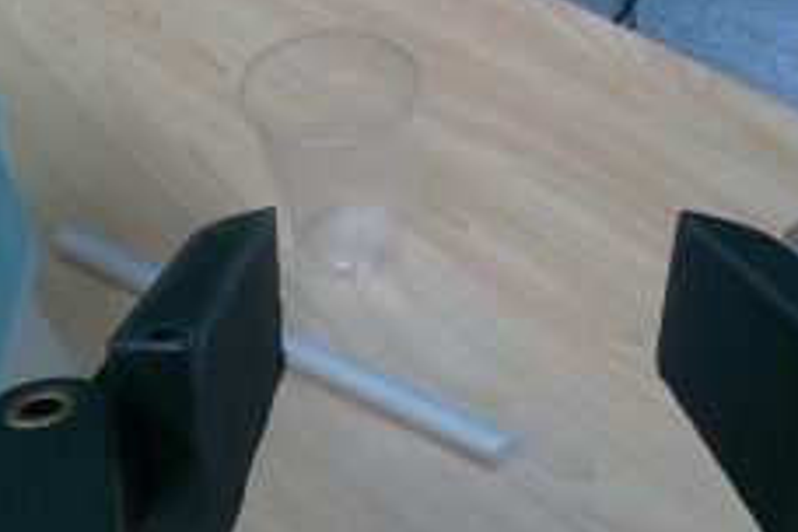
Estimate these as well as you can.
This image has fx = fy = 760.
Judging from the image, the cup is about 103 millimeters long.
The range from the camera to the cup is 328 millimeters.
